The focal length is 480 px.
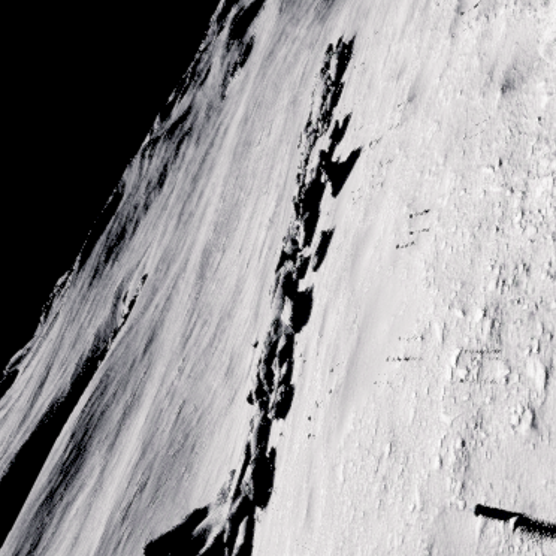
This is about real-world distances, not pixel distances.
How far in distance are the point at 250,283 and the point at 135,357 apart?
3856 centimetres

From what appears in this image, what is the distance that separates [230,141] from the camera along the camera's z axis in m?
70.8

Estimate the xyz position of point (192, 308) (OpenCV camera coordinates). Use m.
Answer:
(-7.29, 2.35, 42.29)

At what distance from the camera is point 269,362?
35.4ft

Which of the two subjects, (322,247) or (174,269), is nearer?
(322,247)

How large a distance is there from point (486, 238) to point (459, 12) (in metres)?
3.34

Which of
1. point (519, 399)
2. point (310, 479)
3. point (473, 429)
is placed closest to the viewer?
point (519, 399)

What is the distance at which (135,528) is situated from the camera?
26572mm

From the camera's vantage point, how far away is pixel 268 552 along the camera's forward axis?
6857 mm

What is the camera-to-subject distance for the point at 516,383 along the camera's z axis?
7.24 ft

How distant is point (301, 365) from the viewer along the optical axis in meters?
7.87

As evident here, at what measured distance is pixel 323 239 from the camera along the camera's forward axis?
8.35 metres

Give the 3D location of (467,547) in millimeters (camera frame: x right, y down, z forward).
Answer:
(838, 1162, 2265)

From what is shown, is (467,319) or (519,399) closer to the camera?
(519,399)

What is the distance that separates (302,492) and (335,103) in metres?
12.1

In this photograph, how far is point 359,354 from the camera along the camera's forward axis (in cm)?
465

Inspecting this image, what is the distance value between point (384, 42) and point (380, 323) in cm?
741

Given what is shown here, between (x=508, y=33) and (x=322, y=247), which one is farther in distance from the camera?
(x=322, y=247)

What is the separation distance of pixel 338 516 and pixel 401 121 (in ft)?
14.4

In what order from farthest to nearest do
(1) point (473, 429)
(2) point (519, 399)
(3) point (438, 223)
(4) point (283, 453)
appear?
(4) point (283, 453) → (3) point (438, 223) → (1) point (473, 429) → (2) point (519, 399)

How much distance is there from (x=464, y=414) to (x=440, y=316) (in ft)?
2.49

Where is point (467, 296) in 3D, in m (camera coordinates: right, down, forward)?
(1.14, 0.10, 2.88)

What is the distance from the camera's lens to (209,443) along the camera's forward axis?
75.0ft
